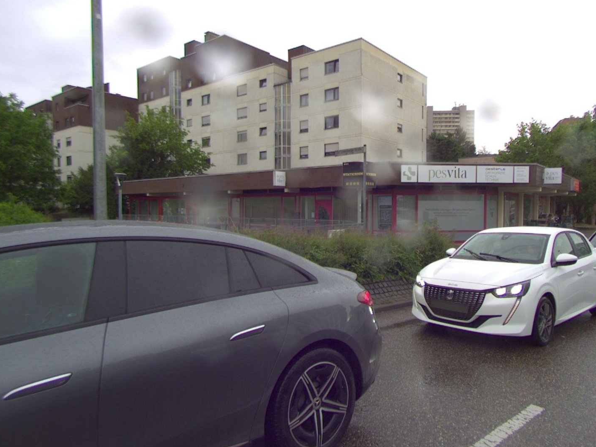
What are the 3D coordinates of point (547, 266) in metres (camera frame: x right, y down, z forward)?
(3.23, 0.53, 5.28)

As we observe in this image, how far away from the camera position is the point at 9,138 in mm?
36951

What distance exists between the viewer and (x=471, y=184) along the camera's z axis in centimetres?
2152

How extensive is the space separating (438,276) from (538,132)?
145ft

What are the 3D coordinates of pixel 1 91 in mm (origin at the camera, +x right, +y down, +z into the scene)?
(-4529, -1947, 6515)

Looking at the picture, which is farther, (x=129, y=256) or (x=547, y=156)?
(x=547, y=156)

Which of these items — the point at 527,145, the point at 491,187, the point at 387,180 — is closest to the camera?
the point at 387,180

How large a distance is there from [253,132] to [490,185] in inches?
1304

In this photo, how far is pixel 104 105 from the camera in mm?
6017

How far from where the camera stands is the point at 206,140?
46.1m

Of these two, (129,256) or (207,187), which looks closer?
(129,256)

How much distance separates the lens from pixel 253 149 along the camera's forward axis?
164ft

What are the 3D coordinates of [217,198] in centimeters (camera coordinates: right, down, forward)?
(-584, -179, 3078)

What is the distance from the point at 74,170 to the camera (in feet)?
201

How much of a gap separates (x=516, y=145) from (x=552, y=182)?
845 inches

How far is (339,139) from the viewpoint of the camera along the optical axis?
41796 mm

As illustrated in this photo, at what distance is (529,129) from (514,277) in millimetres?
45412

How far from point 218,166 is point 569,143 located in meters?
39.0

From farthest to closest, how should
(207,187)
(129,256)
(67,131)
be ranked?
1. (67,131)
2. (207,187)
3. (129,256)

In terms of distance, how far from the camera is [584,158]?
3625 cm

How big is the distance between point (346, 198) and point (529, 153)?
28509 mm

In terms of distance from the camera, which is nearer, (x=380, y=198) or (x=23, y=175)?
(x=380, y=198)

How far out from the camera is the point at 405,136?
155 feet
